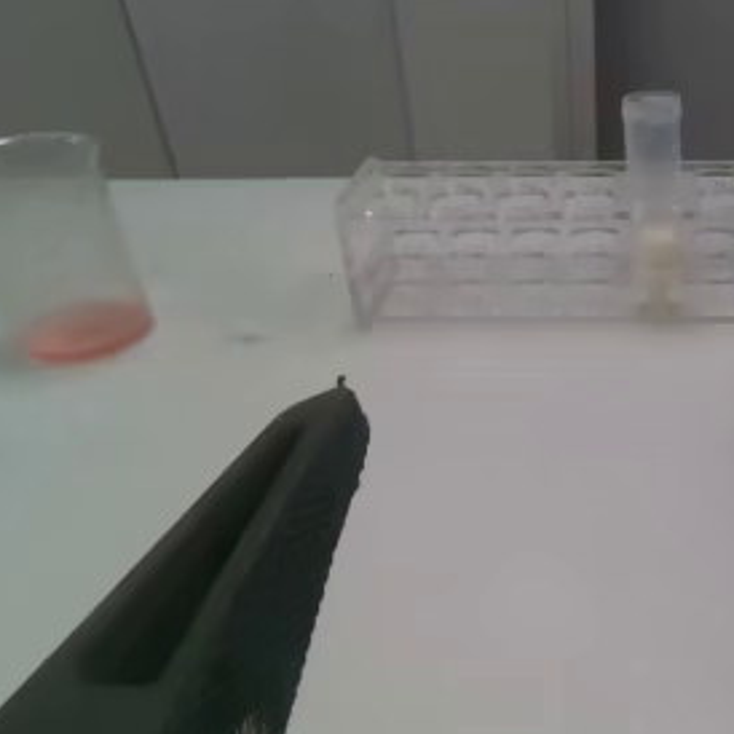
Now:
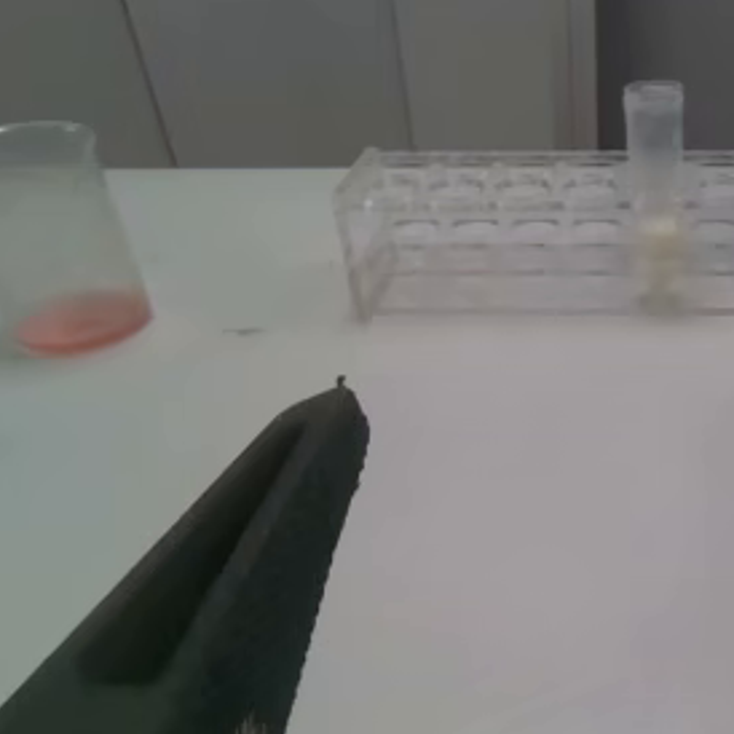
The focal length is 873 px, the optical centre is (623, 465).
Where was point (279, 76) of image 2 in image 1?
[280, 87]
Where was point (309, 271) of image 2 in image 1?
[310, 280]
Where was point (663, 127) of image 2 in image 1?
[661, 137]
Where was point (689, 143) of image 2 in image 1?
[687, 153]
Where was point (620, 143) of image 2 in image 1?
[618, 153]
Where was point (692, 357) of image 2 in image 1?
[691, 365]
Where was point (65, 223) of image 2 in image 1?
[68, 233]
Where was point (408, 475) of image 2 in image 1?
[409, 482]
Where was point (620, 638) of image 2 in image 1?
[619, 644]
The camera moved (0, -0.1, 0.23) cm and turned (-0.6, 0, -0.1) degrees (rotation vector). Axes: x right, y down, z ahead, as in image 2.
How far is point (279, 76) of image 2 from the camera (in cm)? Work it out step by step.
Same point in image 1: (280, 87)
Lens distortion: small
Without the rotation = (280, 87) rotated by (0.6, 0, 0.1) degrees = (279, 75)
Parallax in y = 75 - 76 = -1 px, too small to triangulate
Estimated depth: about 133.2 cm
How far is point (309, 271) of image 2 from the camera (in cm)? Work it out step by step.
Same point in image 1: (310, 280)
Lens distortion: small
Without the rotation = (310, 280) rotated by (0.6, 0, 0.1) degrees = (310, 270)
Parallax in x = 310 - 309 = 1 px, too small to triangulate
Estimated depth: about 55.1 cm
